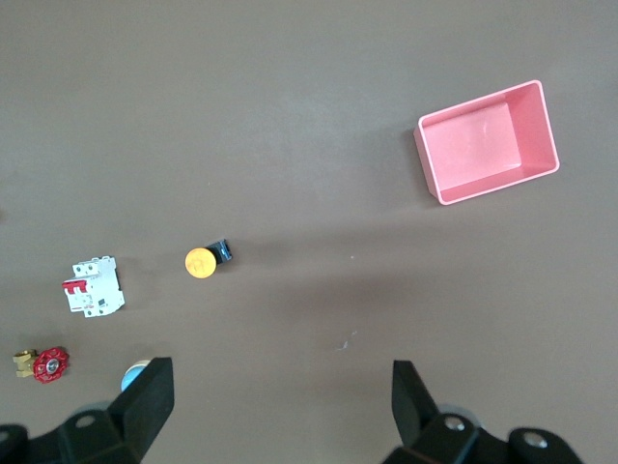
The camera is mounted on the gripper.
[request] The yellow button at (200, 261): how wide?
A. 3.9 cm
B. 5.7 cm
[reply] A
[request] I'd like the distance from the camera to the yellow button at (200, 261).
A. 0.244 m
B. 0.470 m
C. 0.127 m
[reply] B
